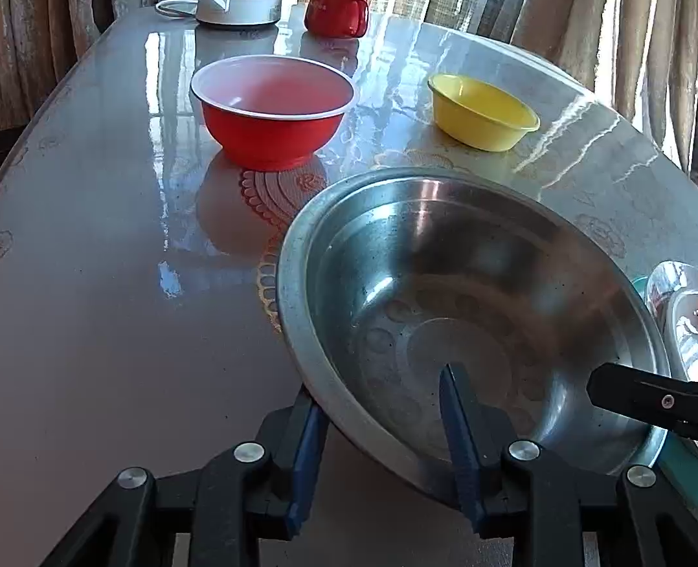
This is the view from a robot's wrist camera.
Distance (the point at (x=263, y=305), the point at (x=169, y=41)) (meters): 0.440
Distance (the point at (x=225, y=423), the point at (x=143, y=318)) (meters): 0.065
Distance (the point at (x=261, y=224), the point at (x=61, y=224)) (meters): 0.129
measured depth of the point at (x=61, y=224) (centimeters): 19.4
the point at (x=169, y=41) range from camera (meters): 0.411
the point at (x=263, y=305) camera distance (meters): 0.189
